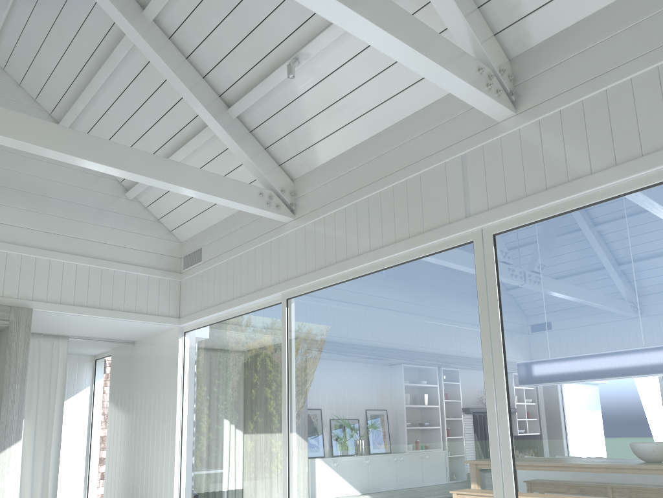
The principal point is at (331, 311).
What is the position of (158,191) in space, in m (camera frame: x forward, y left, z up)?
(6.51, 1.97, 1.37)

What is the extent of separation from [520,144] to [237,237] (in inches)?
132

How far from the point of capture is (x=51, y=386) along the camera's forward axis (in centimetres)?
711

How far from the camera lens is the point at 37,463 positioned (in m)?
6.83

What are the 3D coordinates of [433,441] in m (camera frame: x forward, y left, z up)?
(3.88, -0.69, -0.88)

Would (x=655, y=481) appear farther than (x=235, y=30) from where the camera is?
No

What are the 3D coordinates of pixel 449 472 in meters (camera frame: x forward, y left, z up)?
(3.75, -0.78, -1.05)

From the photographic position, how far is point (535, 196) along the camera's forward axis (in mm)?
3468

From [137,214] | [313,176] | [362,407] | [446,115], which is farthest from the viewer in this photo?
[137,214]

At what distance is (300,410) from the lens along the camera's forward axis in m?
5.00

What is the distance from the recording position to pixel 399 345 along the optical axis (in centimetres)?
421

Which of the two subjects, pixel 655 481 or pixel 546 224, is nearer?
pixel 655 481

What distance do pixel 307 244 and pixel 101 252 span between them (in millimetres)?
2678

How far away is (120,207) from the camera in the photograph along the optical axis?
6657 millimetres

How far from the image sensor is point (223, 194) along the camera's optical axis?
486 cm

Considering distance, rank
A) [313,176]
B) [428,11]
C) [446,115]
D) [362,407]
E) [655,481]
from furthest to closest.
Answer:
1. [313,176]
2. [362,407]
3. [446,115]
4. [428,11]
5. [655,481]

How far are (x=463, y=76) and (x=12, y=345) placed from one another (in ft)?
15.8

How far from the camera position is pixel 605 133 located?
10.5 ft

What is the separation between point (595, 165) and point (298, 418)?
308cm

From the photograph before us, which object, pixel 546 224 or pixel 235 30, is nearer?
pixel 546 224

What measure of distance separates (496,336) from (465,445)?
0.74 meters

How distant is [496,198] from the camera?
3.69 meters

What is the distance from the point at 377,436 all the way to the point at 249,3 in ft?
11.0
